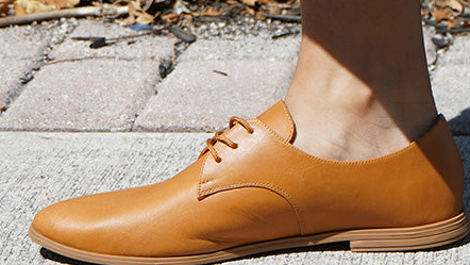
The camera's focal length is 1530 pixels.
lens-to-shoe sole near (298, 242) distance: 39.2 in.
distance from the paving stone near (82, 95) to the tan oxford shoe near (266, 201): 12.8 in.
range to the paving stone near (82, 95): 48.8 in.
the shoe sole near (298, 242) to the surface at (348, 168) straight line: 2.5 in.
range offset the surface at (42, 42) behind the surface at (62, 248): 15.5 in.
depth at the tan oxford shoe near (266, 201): 38.3 in.
